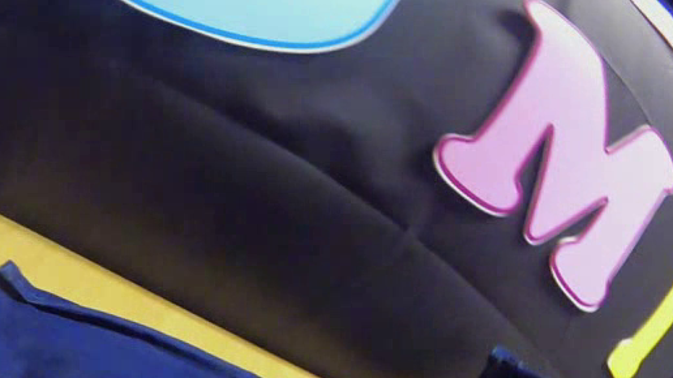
sensor-to-spot at pixel 271,318 distance:
457 millimeters
the spot at pixel 251,50 distance to camera:
338 millimeters
viewer distance to the spot at pixel 277,237:
413 millimeters
estimated depth of the spot at pixel 101,331:
321 millimeters
the spot at pixel 408,205 to the spot at pixel 271,318 dist:
217 millimeters
the spot at pixel 305,213 range from camera:
402 millimeters
the spot at pixel 408,205 depth value:
402 millimeters
